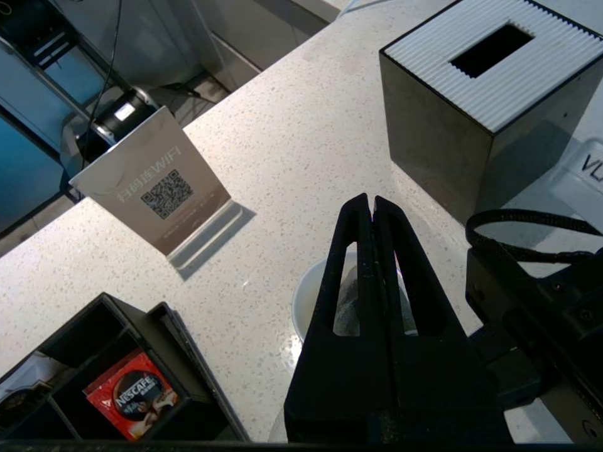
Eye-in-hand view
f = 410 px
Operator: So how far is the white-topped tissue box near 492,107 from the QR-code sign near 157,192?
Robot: About 30.9 centimetres
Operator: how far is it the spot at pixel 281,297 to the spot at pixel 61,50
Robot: About 128.3 centimetres
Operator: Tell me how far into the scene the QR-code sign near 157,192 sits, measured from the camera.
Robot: About 41.2 centimetres
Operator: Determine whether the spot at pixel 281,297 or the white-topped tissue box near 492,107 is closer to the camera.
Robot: The white-topped tissue box near 492,107
